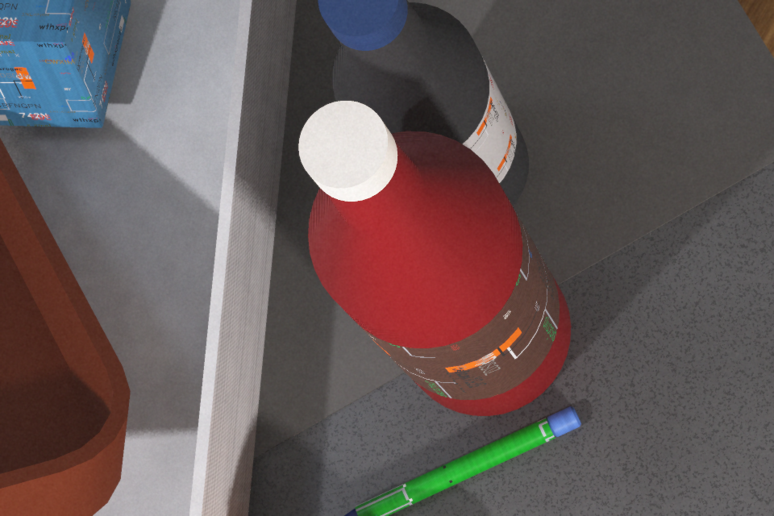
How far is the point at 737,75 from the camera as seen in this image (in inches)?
44.34

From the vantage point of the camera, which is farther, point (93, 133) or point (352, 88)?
point (93, 133)

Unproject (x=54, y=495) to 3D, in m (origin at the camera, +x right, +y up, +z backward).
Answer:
(-0.133, -0.095, -1.014)

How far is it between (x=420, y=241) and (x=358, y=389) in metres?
0.238

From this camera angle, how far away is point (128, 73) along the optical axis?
1.180 metres

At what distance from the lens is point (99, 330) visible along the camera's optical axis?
106.1cm

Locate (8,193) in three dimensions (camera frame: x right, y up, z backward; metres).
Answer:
(-0.166, 0.029, -1.116)

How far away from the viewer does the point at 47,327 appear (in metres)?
1.108

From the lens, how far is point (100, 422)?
1.070 metres

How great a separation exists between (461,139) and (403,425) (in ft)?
0.524

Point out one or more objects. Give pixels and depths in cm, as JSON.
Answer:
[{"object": "bottle", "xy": [425, 80], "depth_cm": 97.4}]

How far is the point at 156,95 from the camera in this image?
117.4 centimetres

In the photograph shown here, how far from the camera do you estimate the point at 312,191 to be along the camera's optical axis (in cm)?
115.2

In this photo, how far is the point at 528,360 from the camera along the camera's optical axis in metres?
1.052

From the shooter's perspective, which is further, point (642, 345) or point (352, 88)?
point (642, 345)

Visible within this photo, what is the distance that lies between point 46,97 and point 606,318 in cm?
26.9

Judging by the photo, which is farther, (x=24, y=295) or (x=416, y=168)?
(x=24, y=295)

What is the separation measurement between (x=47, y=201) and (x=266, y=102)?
12.0 centimetres
